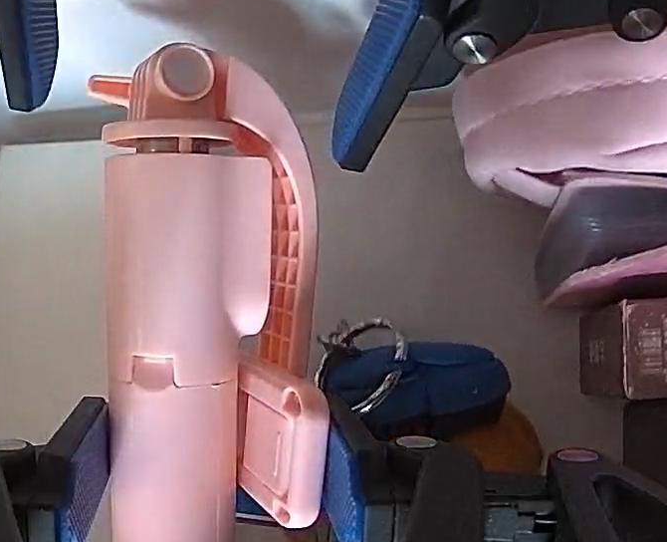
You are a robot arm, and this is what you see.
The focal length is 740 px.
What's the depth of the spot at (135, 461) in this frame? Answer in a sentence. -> The picture puts the spot at (135, 461) at a depth of 13.1 cm.
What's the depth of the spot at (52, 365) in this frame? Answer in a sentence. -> The picture puts the spot at (52, 365) at a depth of 21.4 cm.
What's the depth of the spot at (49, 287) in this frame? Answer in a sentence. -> The picture puts the spot at (49, 287) at a depth of 21.9 cm.
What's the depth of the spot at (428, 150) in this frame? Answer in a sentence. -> The picture puts the spot at (428, 150) at a depth of 21.3 cm.
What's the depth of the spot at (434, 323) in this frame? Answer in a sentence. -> The picture puts the spot at (434, 323) at a depth of 20.5 cm.
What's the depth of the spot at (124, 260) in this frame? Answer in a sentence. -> The picture puts the spot at (124, 260) at a depth of 12.9 cm.
